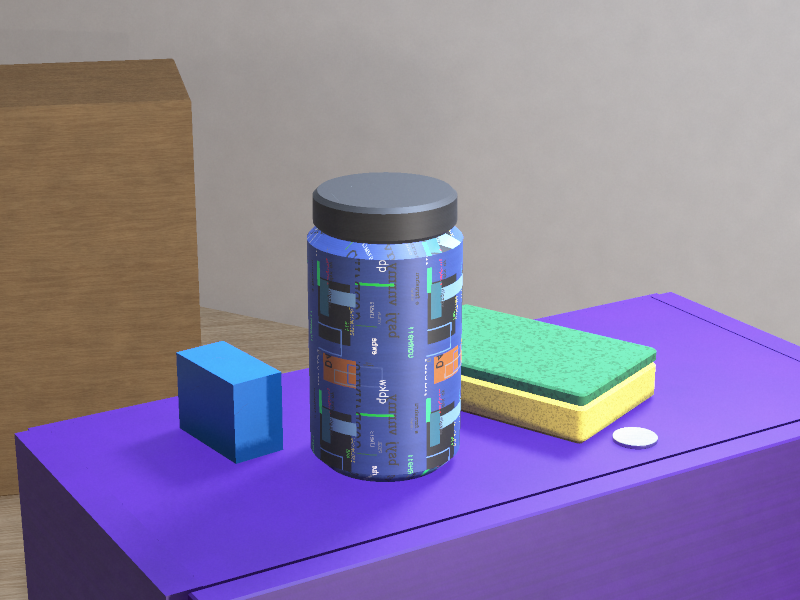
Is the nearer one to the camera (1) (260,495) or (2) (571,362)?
(1) (260,495)

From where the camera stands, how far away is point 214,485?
2.186ft

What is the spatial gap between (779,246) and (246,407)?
3088 millimetres

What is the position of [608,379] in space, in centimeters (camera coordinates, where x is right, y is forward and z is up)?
(9.3, 71.4, -3.5)

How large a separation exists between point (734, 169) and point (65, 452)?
3085 millimetres

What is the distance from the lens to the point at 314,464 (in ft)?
2.250

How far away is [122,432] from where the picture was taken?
717 millimetres

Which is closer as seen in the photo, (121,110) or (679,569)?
(679,569)

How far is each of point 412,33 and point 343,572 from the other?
342.1cm

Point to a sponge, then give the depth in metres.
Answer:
[549,375], 0.717 metres

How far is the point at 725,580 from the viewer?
71.5cm

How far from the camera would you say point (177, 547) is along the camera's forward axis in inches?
24.21

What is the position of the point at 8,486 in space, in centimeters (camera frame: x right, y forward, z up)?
(-82.6, 337.7, -39.3)

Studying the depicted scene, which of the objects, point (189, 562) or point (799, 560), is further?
point (799, 560)

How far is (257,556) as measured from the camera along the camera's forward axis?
0.608m

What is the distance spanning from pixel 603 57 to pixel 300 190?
0.948 metres

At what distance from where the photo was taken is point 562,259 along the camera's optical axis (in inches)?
153.88

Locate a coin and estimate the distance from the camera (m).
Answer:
(635, 438), 0.707 m

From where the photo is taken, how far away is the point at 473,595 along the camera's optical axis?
638 mm
